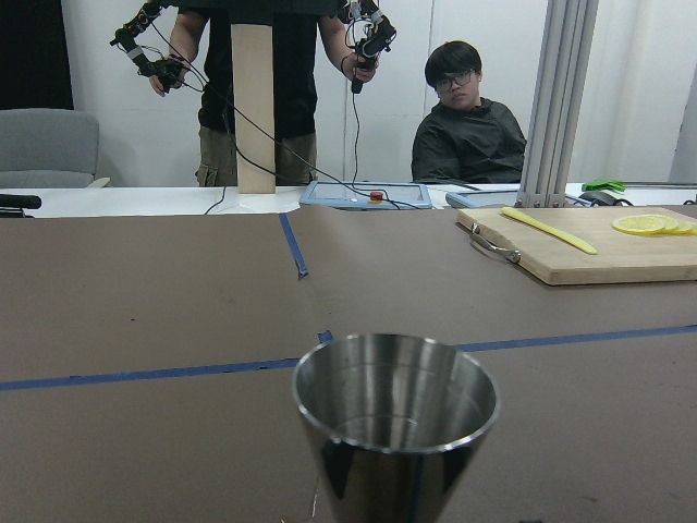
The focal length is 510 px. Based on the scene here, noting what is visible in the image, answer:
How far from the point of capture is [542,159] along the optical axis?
740 millimetres

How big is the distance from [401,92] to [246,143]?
1.55 m

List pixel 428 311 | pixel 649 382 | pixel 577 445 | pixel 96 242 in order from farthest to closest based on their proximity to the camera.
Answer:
pixel 96 242 > pixel 428 311 > pixel 649 382 > pixel 577 445

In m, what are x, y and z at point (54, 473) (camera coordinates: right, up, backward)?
(-0.142, -0.101, -0.244)

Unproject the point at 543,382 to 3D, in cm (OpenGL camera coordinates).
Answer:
(12.8, -7.8, -33.3)

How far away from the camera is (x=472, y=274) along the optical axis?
515mm

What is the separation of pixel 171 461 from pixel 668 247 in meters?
0.56

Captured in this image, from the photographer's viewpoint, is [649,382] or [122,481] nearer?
[122,481]

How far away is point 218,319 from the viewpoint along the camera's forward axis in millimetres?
401

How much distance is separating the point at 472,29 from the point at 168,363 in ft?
8.77

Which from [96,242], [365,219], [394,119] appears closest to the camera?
[96,242]

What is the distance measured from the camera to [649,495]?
0.24 meters

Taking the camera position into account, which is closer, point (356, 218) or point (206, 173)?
point (356, 218)

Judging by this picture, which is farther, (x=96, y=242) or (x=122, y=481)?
(x=96, y=242)

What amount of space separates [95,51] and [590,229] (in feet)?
7.74

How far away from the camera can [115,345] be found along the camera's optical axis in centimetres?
35.8

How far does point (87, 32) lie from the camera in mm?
2229

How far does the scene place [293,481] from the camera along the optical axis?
0.802ft

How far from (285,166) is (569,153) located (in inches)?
42.50

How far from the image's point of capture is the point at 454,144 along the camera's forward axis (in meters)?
1.83

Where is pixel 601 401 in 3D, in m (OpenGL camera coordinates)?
(0.157, -0.085, -0.315)

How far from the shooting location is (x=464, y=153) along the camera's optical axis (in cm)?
183.5

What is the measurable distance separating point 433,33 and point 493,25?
1.082 feet
